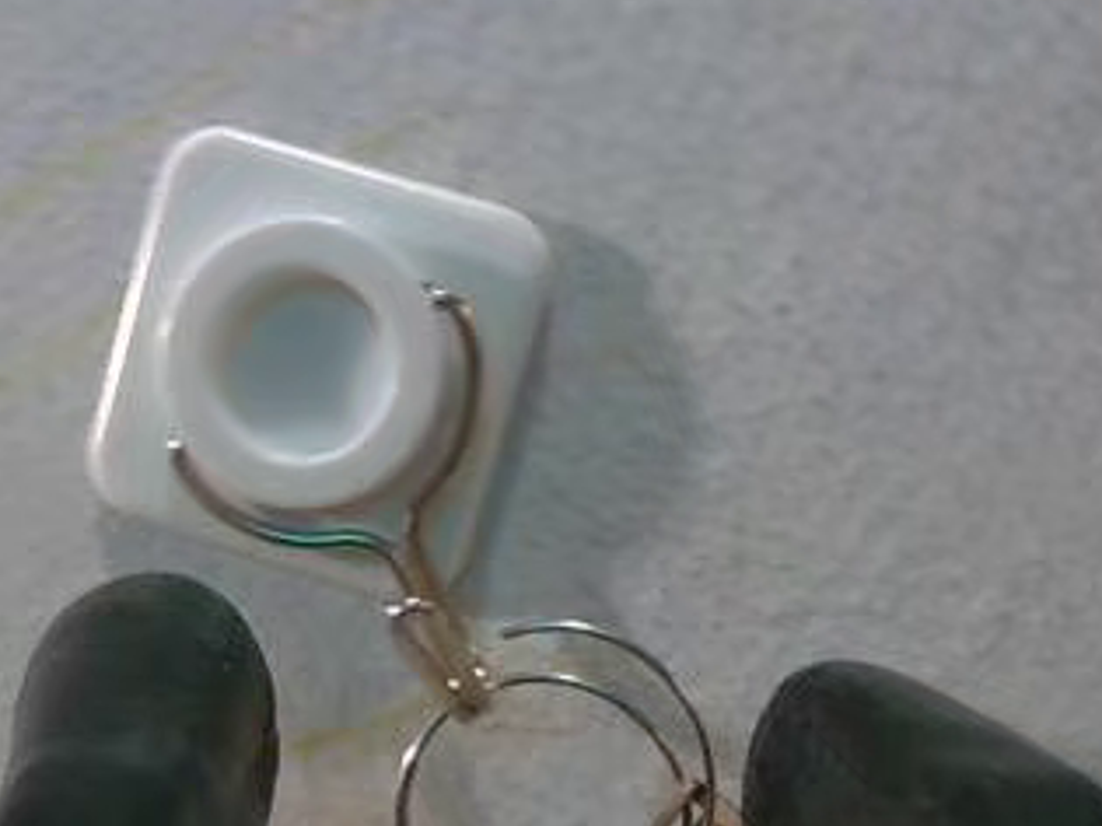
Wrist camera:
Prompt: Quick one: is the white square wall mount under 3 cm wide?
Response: No.

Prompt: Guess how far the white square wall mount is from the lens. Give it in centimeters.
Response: The white square wall mount has a depth from the camera of 15.0 cm.

